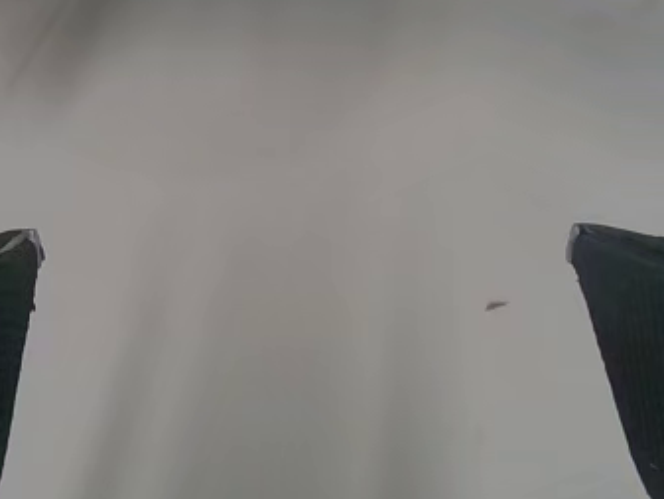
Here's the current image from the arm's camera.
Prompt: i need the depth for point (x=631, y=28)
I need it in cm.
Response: approximately 33.3 cm

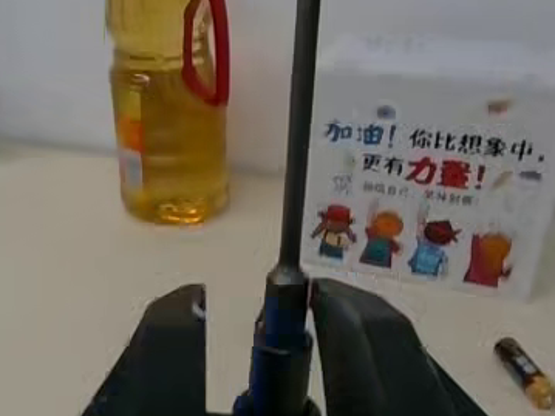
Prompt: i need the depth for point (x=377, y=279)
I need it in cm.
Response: approximately 46.4 cm

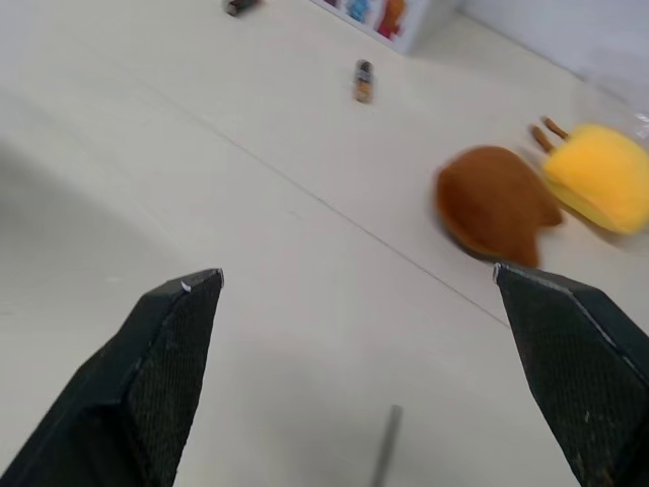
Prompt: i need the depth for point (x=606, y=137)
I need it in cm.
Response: approximately 34.7 cm

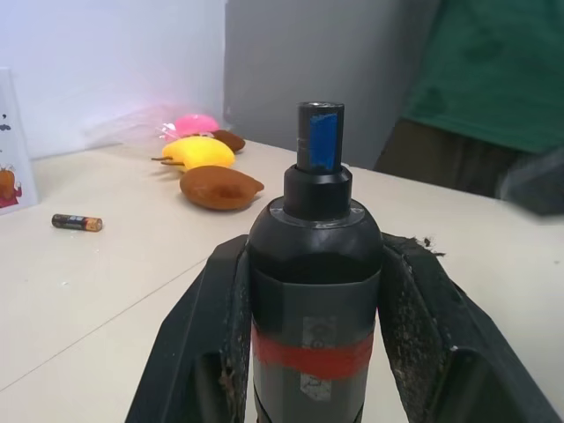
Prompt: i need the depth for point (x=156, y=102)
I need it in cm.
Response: approximately 70.1 cm

